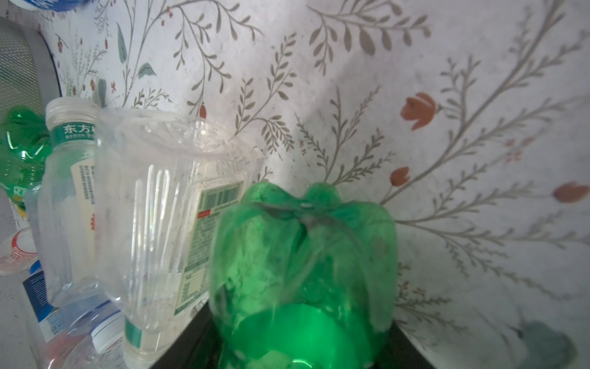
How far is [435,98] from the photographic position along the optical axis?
0.08 metres

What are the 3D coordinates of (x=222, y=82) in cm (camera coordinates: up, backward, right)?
(5.8, -13.1, -4.4)

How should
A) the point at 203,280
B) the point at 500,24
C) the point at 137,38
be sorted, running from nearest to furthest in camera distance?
the point at 500,24 < the point at 203,280 < the point at 137,38

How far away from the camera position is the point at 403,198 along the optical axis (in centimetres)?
8.8

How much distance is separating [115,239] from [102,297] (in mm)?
155

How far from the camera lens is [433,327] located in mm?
88

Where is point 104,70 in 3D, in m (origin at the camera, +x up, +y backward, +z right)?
(0.104, -0.208, -0.190)

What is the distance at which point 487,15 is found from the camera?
0.226ft

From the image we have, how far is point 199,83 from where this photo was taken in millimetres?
141

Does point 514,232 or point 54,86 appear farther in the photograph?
point 54,86

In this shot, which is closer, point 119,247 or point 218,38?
point 119,247

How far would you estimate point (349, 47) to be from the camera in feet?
0.30

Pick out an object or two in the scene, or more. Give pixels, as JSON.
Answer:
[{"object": "green bottle", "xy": [303, 255]}, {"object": "clear bottle", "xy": [160, 224]}]

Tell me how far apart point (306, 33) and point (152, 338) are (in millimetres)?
188

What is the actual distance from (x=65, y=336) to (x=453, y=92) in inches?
13.81

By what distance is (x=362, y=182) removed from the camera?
0.312ft

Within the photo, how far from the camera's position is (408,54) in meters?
0.08

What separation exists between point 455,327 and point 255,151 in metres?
0.12
